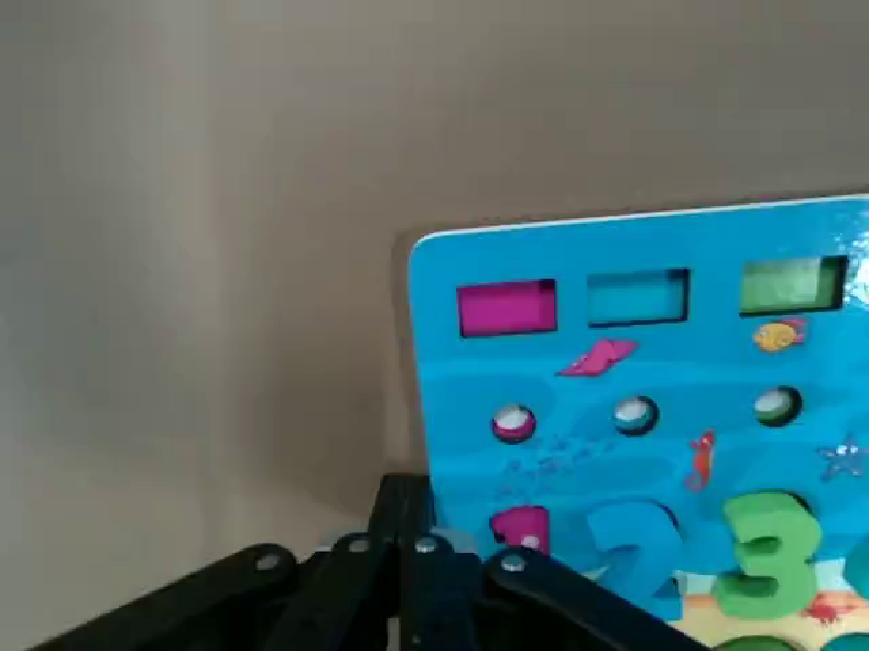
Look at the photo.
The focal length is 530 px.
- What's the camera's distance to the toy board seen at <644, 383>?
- ~13.3cm
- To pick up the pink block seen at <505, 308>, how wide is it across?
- ~1.2cm
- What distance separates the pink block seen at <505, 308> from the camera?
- ~12.9cm
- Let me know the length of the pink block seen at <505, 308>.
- ~2.3cm
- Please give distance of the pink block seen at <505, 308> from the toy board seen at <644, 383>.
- ~4.1cm
